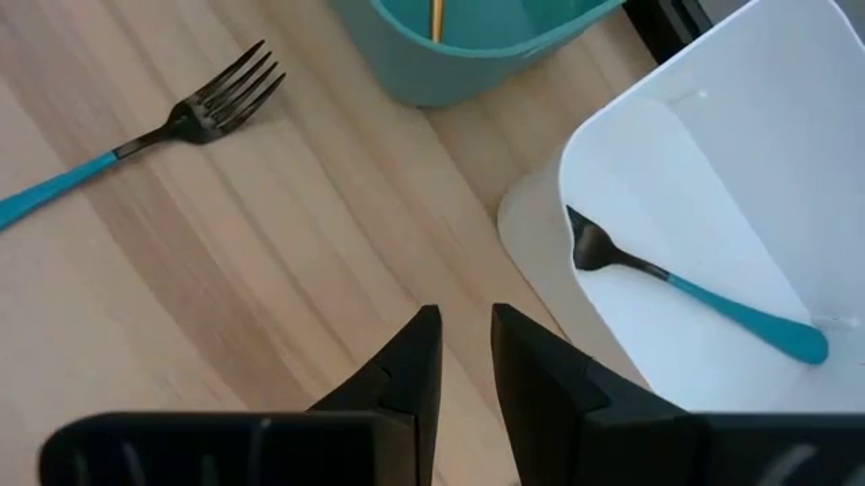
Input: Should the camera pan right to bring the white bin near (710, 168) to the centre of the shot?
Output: yes
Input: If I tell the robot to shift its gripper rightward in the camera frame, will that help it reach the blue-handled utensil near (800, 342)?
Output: yes
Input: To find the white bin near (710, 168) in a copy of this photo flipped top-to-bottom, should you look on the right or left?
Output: right
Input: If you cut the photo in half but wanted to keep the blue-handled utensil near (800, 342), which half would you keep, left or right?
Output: right
